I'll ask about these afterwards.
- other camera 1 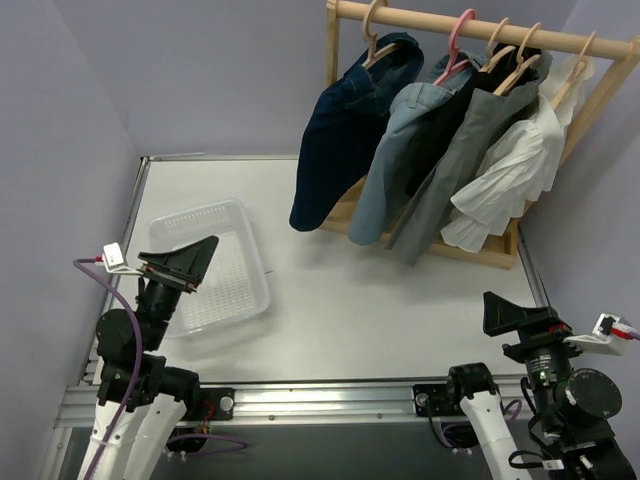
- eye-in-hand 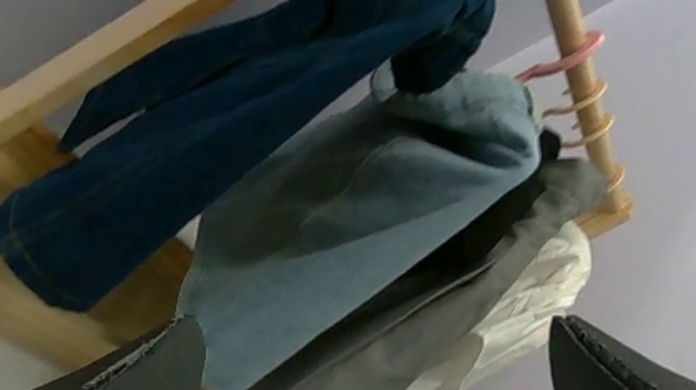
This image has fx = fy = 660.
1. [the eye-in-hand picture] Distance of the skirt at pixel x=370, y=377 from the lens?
0.531 m
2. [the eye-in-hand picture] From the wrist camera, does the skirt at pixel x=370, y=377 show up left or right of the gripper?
left
